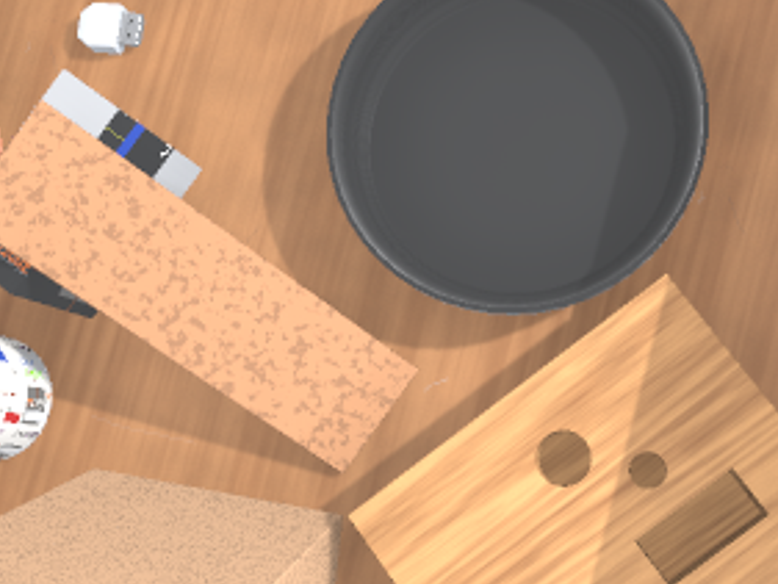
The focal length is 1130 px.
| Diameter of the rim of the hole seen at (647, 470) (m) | 0.013 metres |
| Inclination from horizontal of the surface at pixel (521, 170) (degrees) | 0 deg |
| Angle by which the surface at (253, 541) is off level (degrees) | 74 deg |
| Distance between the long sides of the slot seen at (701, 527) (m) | 0.020 metres |
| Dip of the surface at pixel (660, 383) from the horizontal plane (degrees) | 0 deg |
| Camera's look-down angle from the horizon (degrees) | 74 deg |
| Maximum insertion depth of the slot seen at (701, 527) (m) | 0.027 metres |
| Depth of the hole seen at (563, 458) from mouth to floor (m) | 0.017 metres |
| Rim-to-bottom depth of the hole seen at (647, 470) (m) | 0.017 metres |
